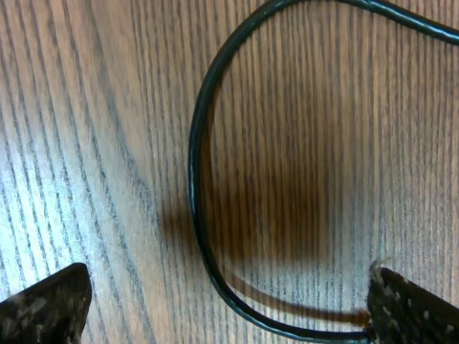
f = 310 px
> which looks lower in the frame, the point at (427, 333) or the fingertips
The point at (427, 333).
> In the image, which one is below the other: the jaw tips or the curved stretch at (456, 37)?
The jaw tips.
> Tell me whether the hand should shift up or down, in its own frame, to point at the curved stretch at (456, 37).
Up.
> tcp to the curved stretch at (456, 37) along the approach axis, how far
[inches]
About 2.2 inches.
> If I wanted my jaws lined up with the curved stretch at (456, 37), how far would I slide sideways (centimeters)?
Right: 8.4 centimeters.
